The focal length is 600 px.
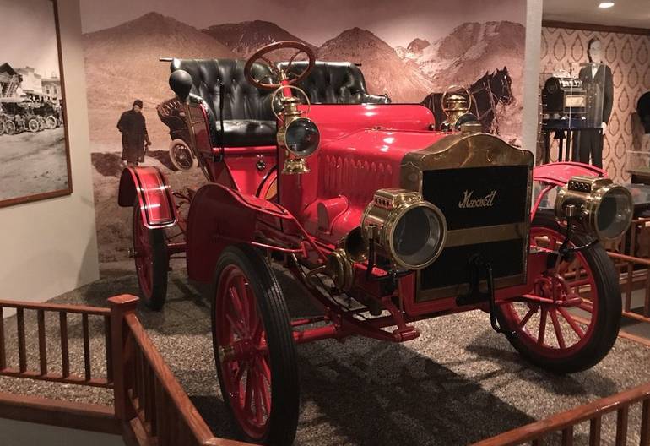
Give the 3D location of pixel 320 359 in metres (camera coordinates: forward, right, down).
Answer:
(3.08, -0.02, 0.70)

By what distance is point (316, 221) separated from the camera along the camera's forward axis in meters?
2.65

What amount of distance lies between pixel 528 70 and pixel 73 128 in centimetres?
375

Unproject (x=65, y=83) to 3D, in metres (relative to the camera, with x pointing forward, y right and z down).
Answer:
(4.19, -1.82, -0.98)

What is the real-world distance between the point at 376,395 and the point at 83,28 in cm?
335

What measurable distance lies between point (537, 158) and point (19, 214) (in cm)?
556

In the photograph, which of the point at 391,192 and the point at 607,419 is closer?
the point at 391,192

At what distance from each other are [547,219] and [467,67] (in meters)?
3.03

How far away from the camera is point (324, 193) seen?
273cm

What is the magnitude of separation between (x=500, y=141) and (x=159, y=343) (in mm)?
2152

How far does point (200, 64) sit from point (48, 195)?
137cm

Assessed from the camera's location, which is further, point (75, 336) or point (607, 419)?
point (75, 336)

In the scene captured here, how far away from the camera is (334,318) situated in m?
2.45

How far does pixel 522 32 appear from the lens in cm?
522

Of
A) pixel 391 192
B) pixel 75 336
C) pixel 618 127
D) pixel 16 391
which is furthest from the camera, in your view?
pixel 618 127

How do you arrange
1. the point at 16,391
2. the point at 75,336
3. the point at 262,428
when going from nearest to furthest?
the point at 262,428, the point at 16,391, the point at 75,336

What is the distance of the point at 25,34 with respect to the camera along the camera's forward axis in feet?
12.5

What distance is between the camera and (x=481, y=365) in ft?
9.78

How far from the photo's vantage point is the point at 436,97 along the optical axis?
18.6 ft

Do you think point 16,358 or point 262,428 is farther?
point 16,358

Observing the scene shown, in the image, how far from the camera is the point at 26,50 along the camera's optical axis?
3.82 meters

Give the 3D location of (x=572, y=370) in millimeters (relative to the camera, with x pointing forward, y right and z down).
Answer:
(2771, 1152, 685)

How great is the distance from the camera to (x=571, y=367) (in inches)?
109
